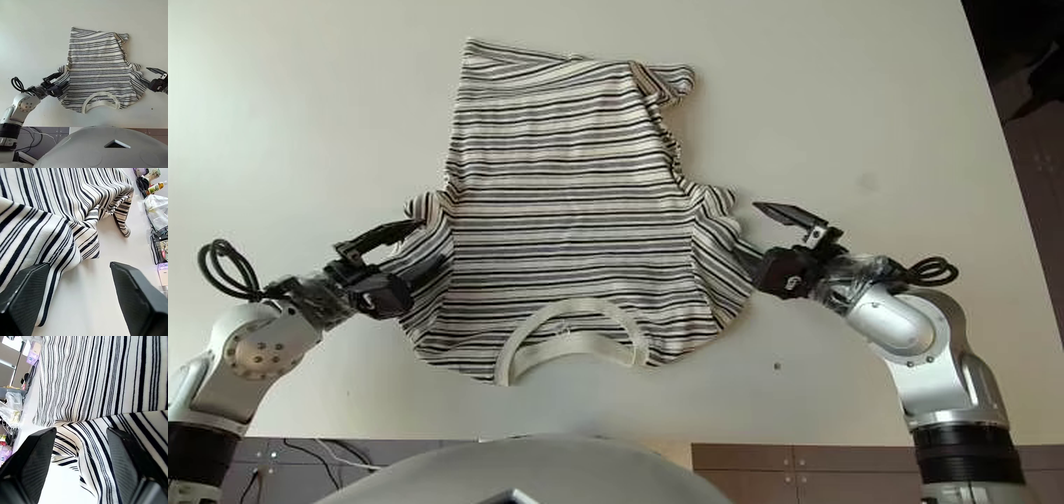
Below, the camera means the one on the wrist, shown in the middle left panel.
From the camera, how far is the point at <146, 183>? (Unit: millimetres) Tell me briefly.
In this image, the depth of the point at <146, 183> is roughly 825 millimetres.
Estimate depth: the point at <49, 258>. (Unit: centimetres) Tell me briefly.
In this image, the depth of the point at <49, 258> is roughly 9.8 centimetres.
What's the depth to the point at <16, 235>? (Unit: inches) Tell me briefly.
The distance from the camera to the point at <16, 235> is 3.2 inches.
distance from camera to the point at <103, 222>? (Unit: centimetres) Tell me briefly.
Seen from the camera, the point at <103, 222> lies at a depth of 22.0 centimetres.
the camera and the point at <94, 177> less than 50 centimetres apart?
yes
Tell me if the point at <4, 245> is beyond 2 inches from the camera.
yes
